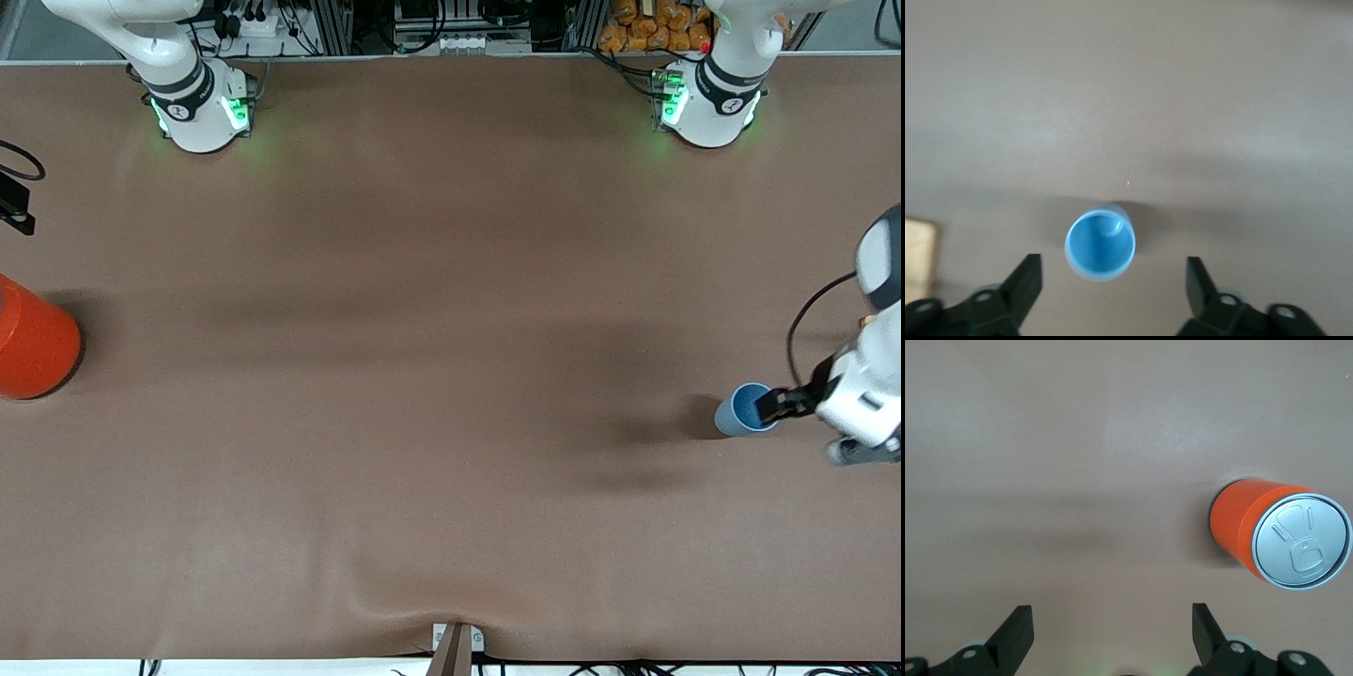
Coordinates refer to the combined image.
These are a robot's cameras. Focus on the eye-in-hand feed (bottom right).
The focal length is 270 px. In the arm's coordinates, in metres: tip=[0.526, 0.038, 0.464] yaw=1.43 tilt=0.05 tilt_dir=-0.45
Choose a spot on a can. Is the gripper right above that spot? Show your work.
Can: pixel (1279, 537)
Where the gripper would land: (1126, 502)
Gap right in the picture ≈ 0.250 m
Gap up in the picture ≈ -0.031 m
Picture right, in the arm's axes = (cos(yaw), sin(yaw)) = (cos(1.43), sin(1.43)) = (0.140, 0.990)
Picture up, in the arm's axes = (-sin(yaw), cos(yaw)) = (-0.990, 0.140)
Move = gap right × picture right + gap up × picture up = 0.250 × (0.140, 0.990) + (-0.031) × (-0.990, 0.140) = (0.066, 0.243) m
New position = tip + move = (0.526, 0.038) + (0.066, 0.243) = (0.592, 0.281) m
Distance to move = √(0.066² + 0.243²) = 0.252 m
Lined up (within 0.02 m)? 0.252 ≥ 0.02, so no
